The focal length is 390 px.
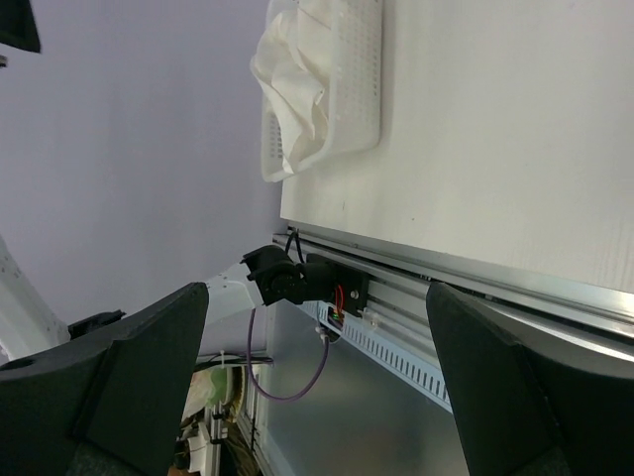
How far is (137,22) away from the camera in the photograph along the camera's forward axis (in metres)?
0.737

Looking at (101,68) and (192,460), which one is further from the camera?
(192,460)

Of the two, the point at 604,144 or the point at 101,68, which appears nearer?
the point at 604,144

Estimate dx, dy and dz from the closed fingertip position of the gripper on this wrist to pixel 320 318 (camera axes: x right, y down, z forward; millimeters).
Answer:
(1, 119, 555)

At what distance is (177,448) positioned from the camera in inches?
53.25

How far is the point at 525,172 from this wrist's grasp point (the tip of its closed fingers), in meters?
0.297

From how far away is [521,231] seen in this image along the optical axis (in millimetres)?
360

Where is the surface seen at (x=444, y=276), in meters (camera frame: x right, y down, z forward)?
(0.143, 0.039, 0.449)

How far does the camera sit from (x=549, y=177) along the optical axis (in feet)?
1.112

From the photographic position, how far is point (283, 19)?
603mm

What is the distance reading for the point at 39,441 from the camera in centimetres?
6.2

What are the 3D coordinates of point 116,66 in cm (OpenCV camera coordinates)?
(-38.9, -33.4, 73.1)

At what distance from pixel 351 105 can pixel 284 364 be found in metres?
0.573

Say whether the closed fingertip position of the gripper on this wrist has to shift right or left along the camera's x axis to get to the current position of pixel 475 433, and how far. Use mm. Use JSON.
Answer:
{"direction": "right", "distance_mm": 44}

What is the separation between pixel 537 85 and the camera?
1.153ft

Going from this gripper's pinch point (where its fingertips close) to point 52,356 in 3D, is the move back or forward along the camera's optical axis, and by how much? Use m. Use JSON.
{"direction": "back", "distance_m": 0.068}

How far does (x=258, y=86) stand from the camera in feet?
2.833

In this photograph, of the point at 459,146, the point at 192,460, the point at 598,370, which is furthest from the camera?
the point at 192,460

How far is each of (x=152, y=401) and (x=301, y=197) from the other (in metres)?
0.710

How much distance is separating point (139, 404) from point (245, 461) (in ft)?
4.780

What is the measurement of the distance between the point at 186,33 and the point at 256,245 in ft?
1.534

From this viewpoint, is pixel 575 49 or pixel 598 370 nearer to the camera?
pixel 598 370

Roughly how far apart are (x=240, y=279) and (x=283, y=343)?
346 mm

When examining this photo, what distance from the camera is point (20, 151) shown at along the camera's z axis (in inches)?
26.75

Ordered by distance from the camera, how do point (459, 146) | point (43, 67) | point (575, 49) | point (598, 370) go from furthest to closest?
point (43, 67) > point (459, 146) > point (575, 49) > point (598, 370)

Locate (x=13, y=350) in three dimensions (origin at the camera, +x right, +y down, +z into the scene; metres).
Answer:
(-0.363, 0.128, 0.453)

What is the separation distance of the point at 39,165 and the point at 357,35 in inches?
23.72
